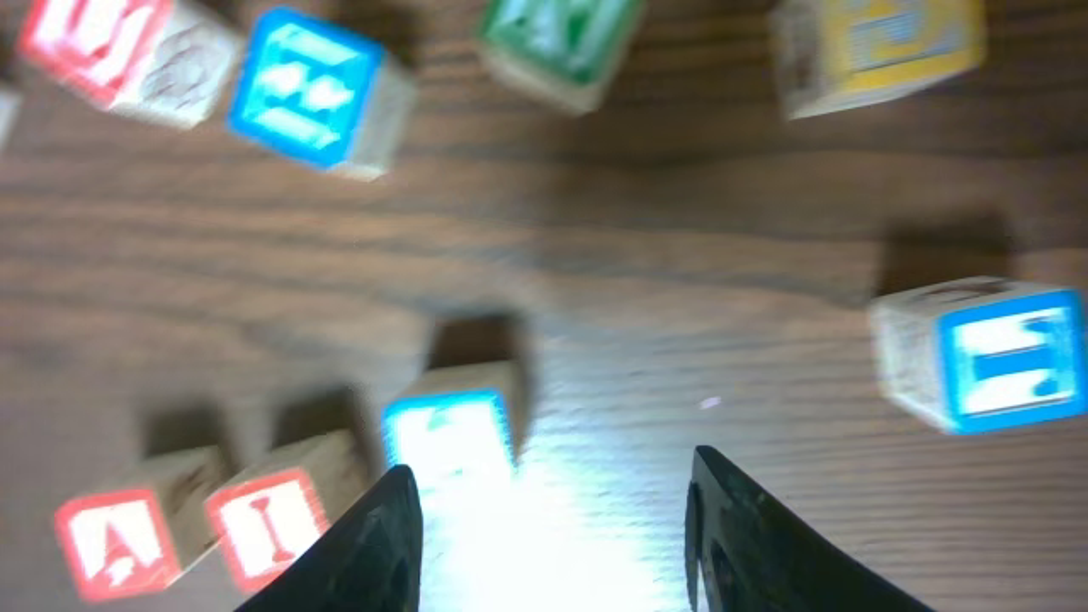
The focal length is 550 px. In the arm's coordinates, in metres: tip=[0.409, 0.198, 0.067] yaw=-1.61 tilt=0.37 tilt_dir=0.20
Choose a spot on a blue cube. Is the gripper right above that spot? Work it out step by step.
Blue cube: at (446, 446)
Spot straight below the gripper: (561, 400)
Offset right in the image: about -0.027 m
Offset up in the image: about -0.005 m
Image right, in the arm's axes = (cos(yaw), sin(yaw)) = (cos(-1.61), sin(-1.61)) = (-0.039, -0.999)
Image up, in the arm's axes = (-sin(yaw), cos(yaw)) = (0.999, -0.039)
Move = offset right * image right + offset up * image up = -0.027 * (-0.039, -0.999) + (-0.005) * (0.999, -0.039) = (-0.004, 0.027) m
Goal = tip + move = (0.409, 0.198) + (-0.004, 0.027) = (0.405, 0.225) m
Distance to move = sqrt((-0.004)^2 + 0.027^2) = 0.027 m
Lined up (within 0.02 m)? 0.027 >= 0.02, so no
